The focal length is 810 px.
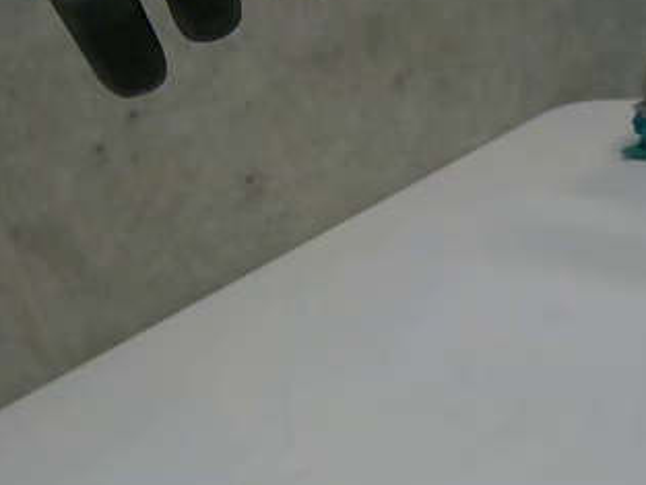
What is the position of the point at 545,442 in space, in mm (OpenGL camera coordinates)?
(106, -95, -372)

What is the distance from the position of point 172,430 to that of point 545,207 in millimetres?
346

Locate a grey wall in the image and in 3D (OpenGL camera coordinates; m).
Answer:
(34, 228), at (-0.219, 0.010, -0.661)

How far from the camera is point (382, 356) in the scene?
0.513m

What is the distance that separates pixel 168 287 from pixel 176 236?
1.78 inches

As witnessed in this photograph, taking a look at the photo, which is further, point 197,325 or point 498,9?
point 498,9

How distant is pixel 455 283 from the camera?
57.9 centimetres

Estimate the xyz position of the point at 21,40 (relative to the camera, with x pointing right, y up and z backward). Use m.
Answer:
(-0.220, 0.149, -0.644)

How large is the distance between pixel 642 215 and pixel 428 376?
0.231m

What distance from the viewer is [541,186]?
28.14 inches

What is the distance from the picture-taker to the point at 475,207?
2.369ft

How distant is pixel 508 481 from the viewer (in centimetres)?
35.6

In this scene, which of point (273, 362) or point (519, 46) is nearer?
point (273, 362)

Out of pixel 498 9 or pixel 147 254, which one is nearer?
pixel 147 254

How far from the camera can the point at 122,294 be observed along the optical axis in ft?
2.312

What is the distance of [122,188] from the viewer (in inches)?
27.43

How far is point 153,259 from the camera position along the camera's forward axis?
2.351ft

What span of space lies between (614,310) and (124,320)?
0.416m
